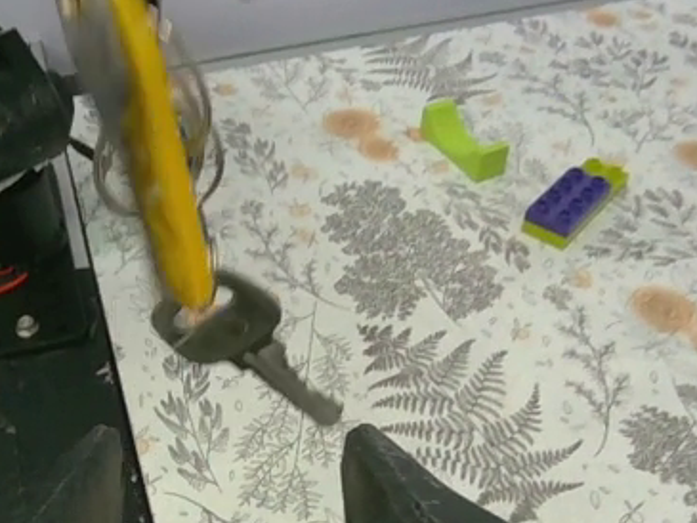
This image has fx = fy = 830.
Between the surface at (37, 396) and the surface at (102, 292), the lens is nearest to the surface at (37, 396).
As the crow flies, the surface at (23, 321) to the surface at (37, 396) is 2.1 inches.
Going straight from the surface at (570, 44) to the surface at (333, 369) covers 17.9 inches.
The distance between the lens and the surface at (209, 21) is 32.7 inches.
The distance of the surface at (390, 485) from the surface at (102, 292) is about 17.7 inches.
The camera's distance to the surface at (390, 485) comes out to 4.4 inches.
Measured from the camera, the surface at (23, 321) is 19.1 inches away.
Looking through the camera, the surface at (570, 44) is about 31.6 inches away.
